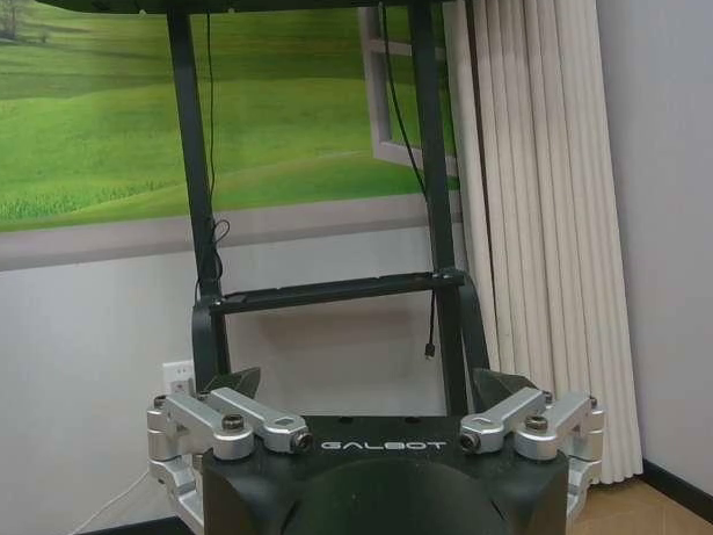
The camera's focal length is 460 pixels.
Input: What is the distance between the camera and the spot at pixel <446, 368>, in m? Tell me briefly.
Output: Around 1.039 m.
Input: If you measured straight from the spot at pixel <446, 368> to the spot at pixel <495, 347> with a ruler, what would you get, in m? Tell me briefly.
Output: About 0.124 m, straight-line.
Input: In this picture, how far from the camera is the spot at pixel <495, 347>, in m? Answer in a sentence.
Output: Its depth is about 1.050 m.
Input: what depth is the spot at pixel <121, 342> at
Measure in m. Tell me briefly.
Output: Roughly 1.035 m from the viewpoint.
